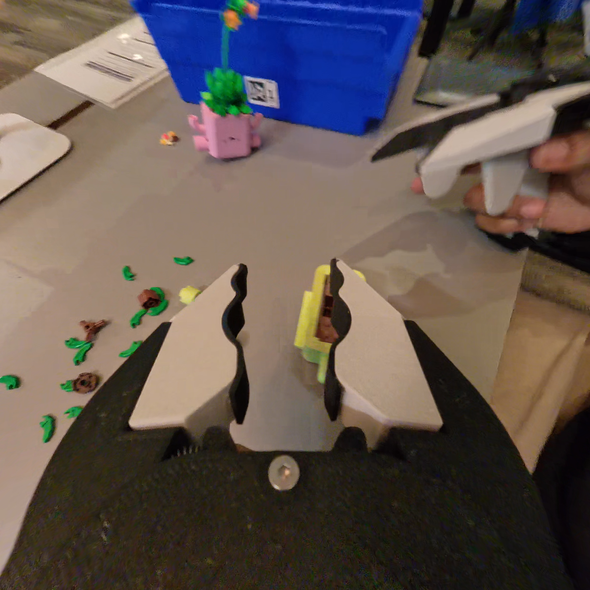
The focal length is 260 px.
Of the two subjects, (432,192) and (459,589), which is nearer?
(459,589)

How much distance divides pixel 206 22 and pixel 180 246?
23.7cm

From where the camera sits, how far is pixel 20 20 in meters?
2.161

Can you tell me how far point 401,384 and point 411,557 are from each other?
3.7cm

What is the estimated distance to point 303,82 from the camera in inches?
11.49

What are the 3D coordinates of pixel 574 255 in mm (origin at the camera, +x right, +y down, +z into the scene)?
(256, -36, 248)

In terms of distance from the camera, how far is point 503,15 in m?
1.449

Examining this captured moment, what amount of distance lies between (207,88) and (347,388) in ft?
1.381

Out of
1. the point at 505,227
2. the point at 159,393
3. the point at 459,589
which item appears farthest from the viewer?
the point at 505,227

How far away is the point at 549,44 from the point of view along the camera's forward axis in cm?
169.3

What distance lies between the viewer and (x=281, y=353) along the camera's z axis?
21.1 centimetres

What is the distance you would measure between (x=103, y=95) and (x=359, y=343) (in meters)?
0.535

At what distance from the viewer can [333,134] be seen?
1.086 ft

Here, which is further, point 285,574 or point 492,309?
point 492,309

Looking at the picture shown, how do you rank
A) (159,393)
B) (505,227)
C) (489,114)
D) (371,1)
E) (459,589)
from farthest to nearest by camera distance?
(371,1)
(505,227)
(489,114)
(159,393)
(459,589)

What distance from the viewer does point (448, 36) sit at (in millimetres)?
1806

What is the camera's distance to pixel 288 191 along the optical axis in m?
0.290

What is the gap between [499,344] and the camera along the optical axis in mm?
210

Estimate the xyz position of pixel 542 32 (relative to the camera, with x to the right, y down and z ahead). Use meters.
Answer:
(1.488, -1.580, 1.613)

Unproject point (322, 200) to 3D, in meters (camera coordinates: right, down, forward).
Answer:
(0.030, -0.101, 0.282)

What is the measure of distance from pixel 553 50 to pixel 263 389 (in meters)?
2.704

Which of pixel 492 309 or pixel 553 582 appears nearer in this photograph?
pixel 553 582

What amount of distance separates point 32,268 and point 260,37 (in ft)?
1.071
